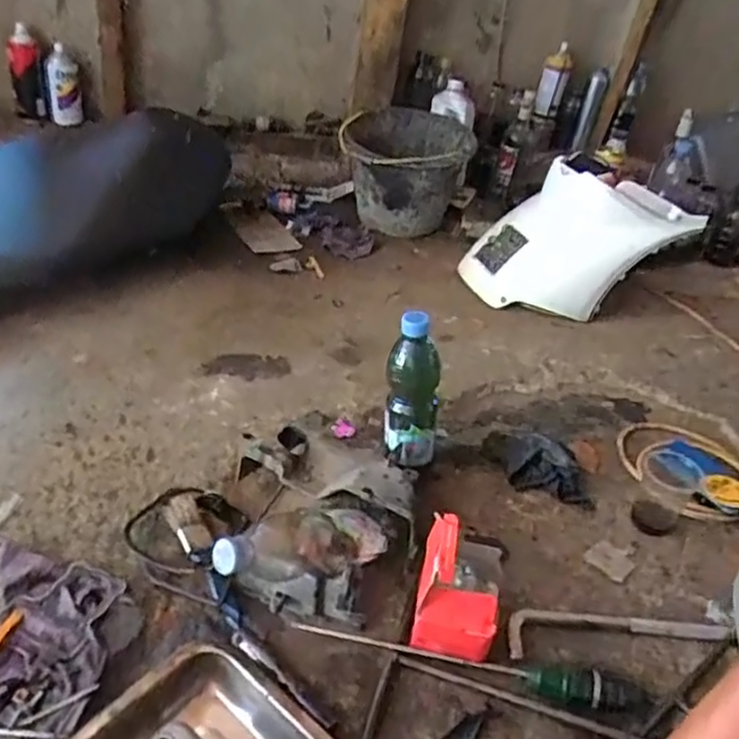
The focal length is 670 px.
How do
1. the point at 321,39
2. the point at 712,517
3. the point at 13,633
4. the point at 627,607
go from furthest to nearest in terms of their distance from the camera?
the point at 321,39, the point at 712,517, the point at 627,607, the point at 13,633

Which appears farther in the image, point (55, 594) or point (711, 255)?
point (711, 255)

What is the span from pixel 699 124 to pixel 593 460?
3.339ft

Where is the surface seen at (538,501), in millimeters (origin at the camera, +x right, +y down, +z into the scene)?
(218, 170, 867)

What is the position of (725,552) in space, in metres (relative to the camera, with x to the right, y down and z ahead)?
(0.433, 0.223, 0.818)

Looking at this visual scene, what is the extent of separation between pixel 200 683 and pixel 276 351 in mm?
562

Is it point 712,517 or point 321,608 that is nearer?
point 321,608

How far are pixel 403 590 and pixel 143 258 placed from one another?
2.550 ft

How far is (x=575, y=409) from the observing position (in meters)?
1.05

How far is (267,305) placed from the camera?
1201 millimetres

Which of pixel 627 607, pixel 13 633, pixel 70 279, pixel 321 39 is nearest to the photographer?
pixel 13 633

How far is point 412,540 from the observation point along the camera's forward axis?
743mm

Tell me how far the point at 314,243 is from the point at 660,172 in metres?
0.78

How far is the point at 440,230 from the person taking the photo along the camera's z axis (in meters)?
1.51

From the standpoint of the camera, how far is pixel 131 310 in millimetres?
1161

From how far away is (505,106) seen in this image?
1.55 metres

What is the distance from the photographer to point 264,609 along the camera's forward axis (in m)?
0.72

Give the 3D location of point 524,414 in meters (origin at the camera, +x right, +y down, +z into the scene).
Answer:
(0.237, 0.069, 1.024)

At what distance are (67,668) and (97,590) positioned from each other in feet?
0.26

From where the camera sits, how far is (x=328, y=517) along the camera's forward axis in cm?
70.4

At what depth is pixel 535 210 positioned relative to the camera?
4.084 ft

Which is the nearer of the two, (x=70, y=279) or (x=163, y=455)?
(x=163, y=455)

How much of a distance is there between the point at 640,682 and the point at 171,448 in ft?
2.04
